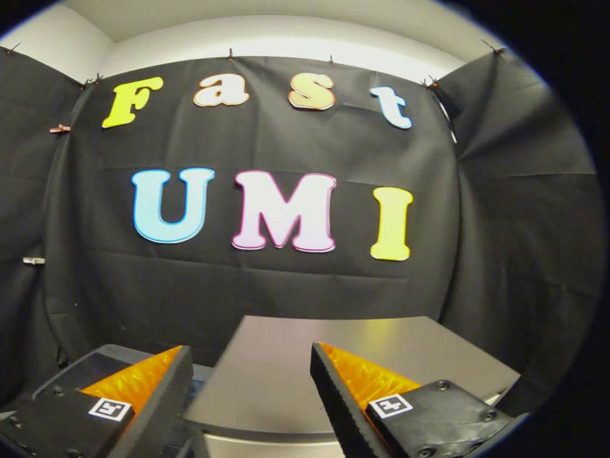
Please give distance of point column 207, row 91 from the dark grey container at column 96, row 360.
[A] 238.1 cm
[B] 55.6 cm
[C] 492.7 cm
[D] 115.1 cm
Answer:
D
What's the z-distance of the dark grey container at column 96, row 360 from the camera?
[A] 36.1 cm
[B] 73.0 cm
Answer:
A
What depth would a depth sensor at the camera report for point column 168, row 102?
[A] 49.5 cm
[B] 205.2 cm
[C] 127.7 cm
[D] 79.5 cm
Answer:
D
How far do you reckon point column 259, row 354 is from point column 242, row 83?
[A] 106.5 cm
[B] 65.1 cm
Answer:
A
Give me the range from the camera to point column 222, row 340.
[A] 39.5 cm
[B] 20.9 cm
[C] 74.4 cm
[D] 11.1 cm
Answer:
C
